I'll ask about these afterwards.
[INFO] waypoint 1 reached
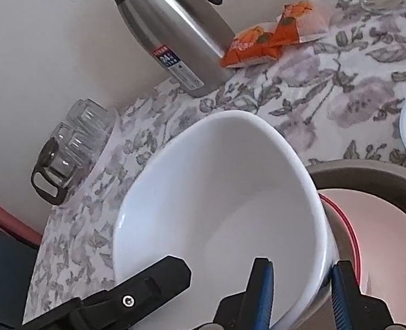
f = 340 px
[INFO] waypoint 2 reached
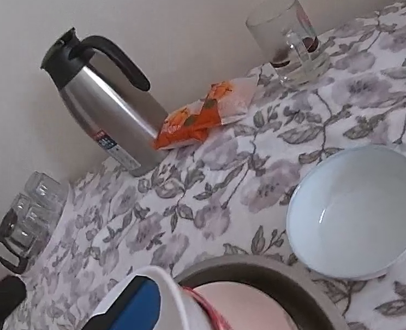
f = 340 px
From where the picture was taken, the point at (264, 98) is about 49.5cm away.
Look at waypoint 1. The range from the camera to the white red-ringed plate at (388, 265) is 17.7cm.
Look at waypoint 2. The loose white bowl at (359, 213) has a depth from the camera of 25.2cm.
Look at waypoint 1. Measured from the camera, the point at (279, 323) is 10.8cm away.
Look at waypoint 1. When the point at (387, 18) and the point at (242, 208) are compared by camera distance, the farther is the point at (387, 18).
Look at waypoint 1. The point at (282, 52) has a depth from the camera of 46.7cm.
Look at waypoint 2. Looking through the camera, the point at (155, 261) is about 43.1cm away.
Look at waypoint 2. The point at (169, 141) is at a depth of 54.5cm.
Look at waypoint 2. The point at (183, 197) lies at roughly 47.4cm from the camera.
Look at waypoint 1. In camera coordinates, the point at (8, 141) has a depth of 106.7cm.
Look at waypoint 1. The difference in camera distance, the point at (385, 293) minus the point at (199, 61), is -33.7cm.
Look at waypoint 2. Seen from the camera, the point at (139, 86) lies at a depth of 50.0cm.
